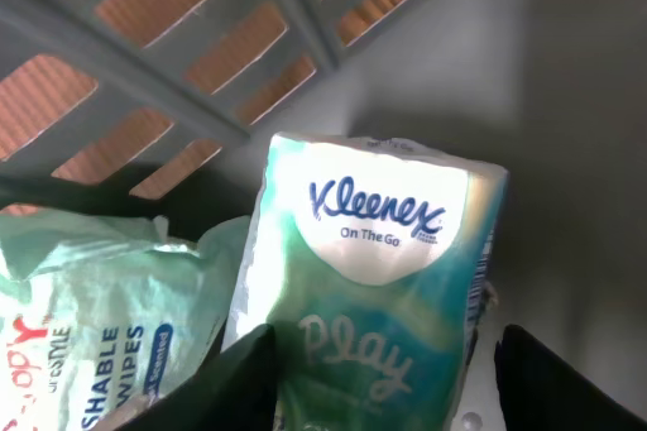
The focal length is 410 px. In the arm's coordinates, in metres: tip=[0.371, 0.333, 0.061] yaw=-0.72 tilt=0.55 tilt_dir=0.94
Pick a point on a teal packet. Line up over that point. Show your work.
Teal packet: at (363, 273)
Going straight down, the gripper lands at: (380, 349)
Gap right in the image: about -0.002 m
Gap up in the image: about 0.018 m
Image right, in the arm's axes = (cos(yaw), sin(yaw)) = (cos(-0.72), sin(-0.72)) = (0.752, -0.659)
Image up, in the arm's axes = (-sin(yaw), cos(yaw)) = (0.659, 0.752)
Move = gap right * image right + gap up * image up = -0.002 * (0.752, -0.659) + 0.018 * (0.659, 0.752) = (0.010, 0.015) m
New position = tip + move = (0.371, 0.333) + (0.010, 0.015) = (0.381, 0.348) m
Length of the move = sqrt(0.010^2 + 0.015^2) = 0.018 m
Lined up already (within 0.02 m)? 0.018 < 0.02, so yes
